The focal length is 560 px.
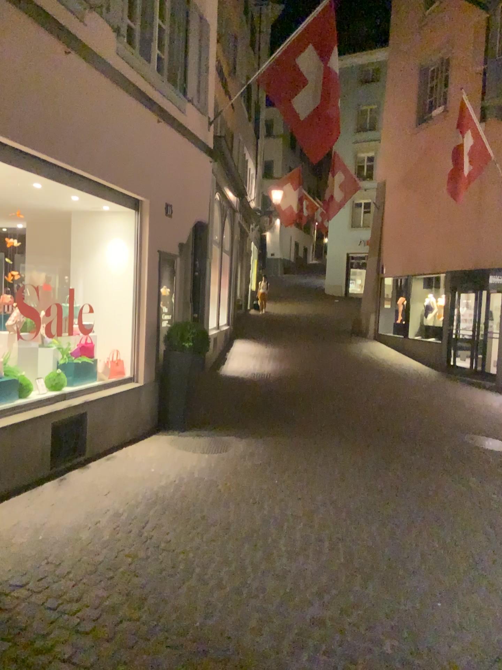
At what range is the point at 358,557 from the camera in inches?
156

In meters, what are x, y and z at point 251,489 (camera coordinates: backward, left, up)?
(-5.00, -0.01, -1.45)

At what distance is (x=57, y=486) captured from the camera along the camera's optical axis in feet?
14.6

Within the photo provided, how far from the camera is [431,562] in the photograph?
163 inches

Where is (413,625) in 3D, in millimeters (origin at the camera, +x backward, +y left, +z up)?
(-3217, -943, -1719)

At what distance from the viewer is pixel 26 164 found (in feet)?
14.1

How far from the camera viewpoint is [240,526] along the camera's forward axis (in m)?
4.22

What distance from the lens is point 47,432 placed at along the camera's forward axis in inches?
184

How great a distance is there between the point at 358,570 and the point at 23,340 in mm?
3204

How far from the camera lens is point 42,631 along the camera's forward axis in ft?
8.55

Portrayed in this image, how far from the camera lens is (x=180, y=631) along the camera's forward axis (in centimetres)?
278

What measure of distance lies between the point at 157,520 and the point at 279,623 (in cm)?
141

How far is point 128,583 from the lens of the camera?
316 cm

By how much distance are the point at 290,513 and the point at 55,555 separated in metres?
1.93

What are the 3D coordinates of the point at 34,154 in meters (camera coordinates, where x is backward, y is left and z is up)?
(-4.30, 1.67, 1.34)
